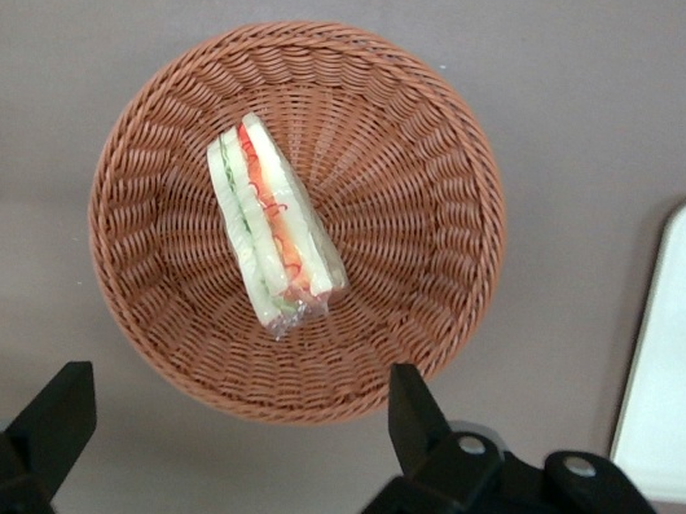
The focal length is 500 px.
Operator: Where in the image do you see the basket, and how far from the camera (in centimetres)? Answer none if you can't see it.
Robot: (421, 150), 37.7 cm
Operator: What distance separates the sandwich from the camera? Give it in centimetres. Answer none if you can't see it.
Robot: 30.3
